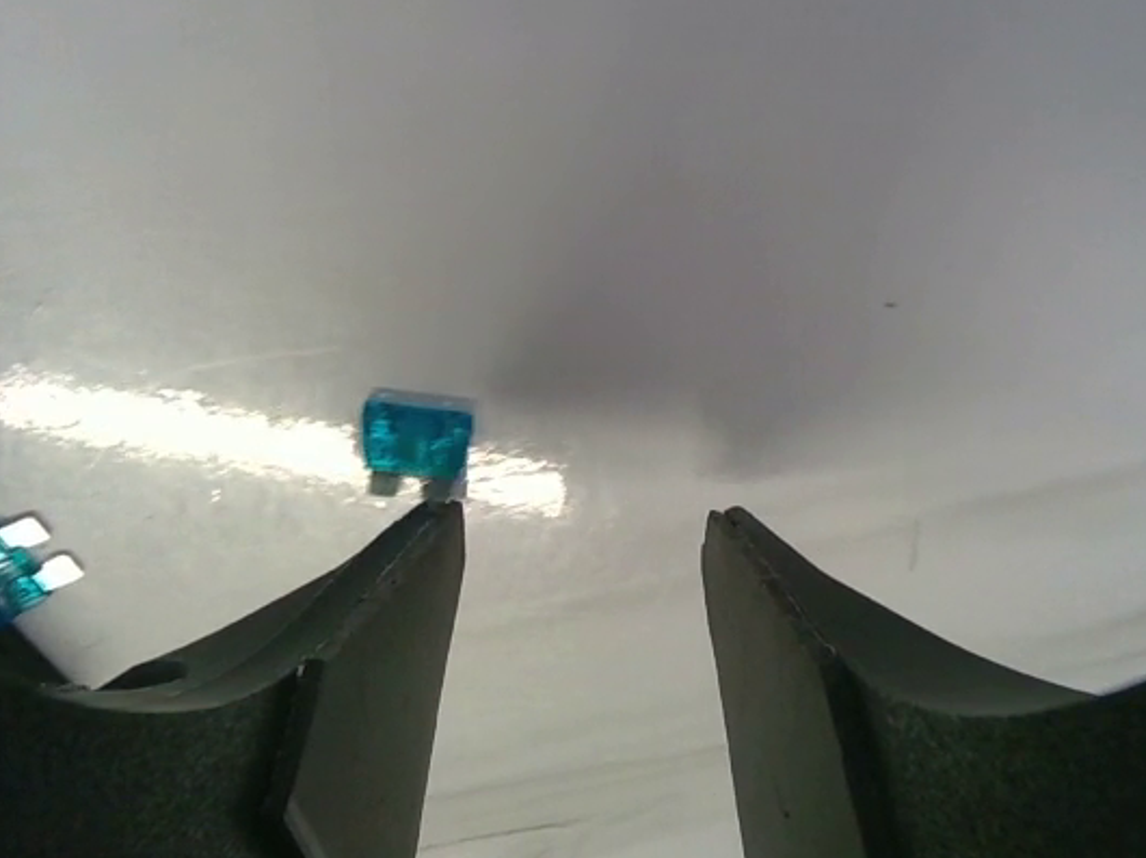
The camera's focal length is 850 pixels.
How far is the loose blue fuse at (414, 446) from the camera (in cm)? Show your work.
True size ≈ 1.9 cm
Edges: (359, 440), (469, 452)
Size in the image = √((469 − 359)² + (452 − 440)²) = 111 px
Depth = focal length × true size / size in the image = 850 × 1.9 / 111 = 14.5 cm
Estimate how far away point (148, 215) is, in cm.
12.6
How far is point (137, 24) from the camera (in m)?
0.114
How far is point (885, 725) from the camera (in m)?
0.061
